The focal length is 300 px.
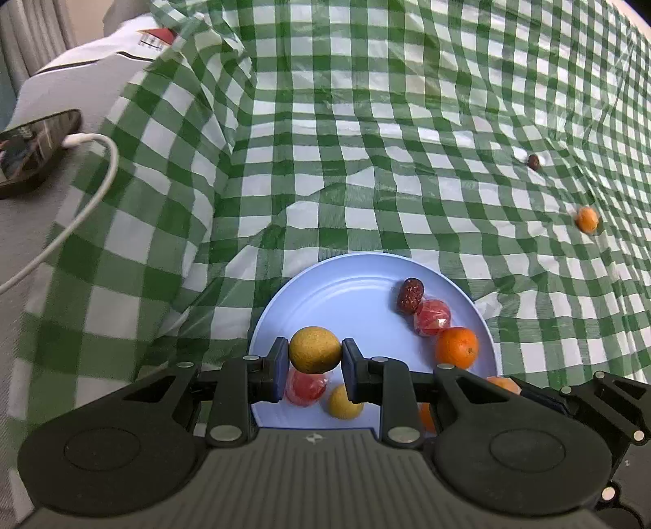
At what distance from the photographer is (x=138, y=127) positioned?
20.7 centimetres

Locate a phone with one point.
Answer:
[33,143]

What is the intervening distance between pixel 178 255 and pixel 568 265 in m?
0.44

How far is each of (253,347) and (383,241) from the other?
6.56 inches

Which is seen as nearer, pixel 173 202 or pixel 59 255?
pixel 59 255

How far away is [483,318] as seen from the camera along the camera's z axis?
9.05 inches

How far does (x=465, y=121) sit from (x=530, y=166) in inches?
5.23

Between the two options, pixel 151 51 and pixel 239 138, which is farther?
pixel 239 138

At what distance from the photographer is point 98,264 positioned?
155 mm

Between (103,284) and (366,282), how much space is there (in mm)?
204

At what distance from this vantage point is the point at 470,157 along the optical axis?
0.38m

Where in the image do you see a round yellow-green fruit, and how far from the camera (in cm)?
(314, 349), 13.6 cm

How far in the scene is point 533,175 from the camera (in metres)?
0.37

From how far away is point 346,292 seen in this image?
0.838ft

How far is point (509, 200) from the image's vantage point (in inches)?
13.55

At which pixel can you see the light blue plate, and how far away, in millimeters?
[350, 281], 257 millimeters

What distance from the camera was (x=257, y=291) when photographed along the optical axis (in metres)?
0.26

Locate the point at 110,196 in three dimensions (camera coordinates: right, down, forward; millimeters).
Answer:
(-142, -51, 169)

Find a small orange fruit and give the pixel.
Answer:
(587, 219)

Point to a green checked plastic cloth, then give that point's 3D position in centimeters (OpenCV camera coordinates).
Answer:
(366,143), at (6.8, -17.1, 37.6)

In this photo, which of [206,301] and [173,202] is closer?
[173,202]

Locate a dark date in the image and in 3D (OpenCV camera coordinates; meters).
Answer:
(533, 161), at (0.359, -0.181, 0.380)

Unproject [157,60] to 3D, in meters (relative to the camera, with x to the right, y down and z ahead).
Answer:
(-0.157, -0.207, 0.213)
